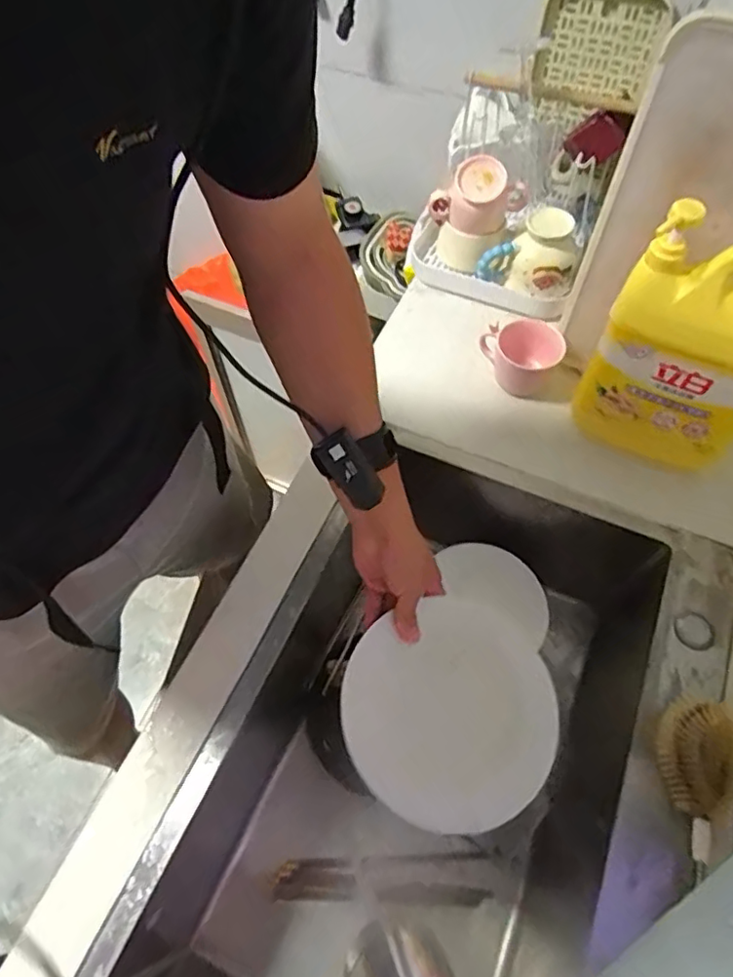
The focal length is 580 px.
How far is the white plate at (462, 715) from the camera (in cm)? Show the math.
Edge pixels: (449, 596), (449, 834)
Actual span ≈ 23.7 cm
Apparent span = 834 - 596 = 238 px
Distance from the camera = focal length * actual span / apparent span = 580 * 23.7 / 238 = 57.8 cm
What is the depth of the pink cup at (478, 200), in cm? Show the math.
Edge pixels: (478, 154), (478, 236)
Actual span ≈ 11.1 cm
Apparent span = 236 - 154 = 82 px
Distance from the camera = focal length * actual span / apparent span = 580 * 11.1 / 82 = 78.5 cm
